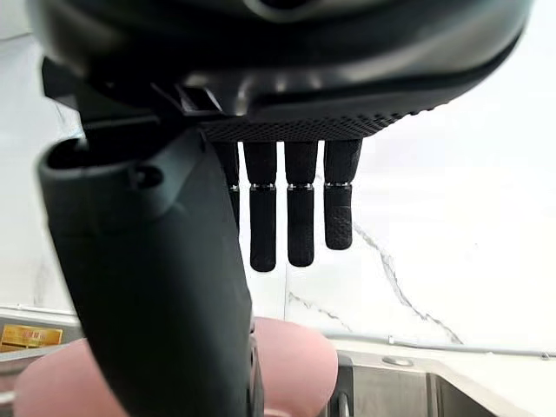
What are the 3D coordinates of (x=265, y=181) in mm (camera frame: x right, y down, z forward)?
(-9, -16, 136)

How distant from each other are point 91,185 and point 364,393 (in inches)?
10.68

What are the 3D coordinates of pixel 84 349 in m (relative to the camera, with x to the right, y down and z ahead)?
(-0.131, 0.091, 0.171)

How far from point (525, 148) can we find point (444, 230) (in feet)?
0.67

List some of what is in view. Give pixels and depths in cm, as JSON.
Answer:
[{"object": "pink plate", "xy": [301, 360], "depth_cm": 18.5}]

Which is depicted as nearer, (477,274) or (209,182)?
(209,182)

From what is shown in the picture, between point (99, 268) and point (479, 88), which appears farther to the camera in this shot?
point (479, 88)

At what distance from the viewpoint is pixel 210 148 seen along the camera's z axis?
0.215 feet

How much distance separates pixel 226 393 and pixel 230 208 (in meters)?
0.05

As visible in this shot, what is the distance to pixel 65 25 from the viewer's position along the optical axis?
4.1 centimetres

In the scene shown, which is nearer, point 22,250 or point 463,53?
point 463,53

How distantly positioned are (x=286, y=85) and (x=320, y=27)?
0.01m

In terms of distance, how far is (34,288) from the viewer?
0.51 m

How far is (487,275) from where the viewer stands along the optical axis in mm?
386

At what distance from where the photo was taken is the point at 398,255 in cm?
41.5

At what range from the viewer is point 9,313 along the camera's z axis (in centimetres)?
47.6

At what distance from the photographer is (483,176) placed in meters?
0.43

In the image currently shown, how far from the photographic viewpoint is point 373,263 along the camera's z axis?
1.370ft
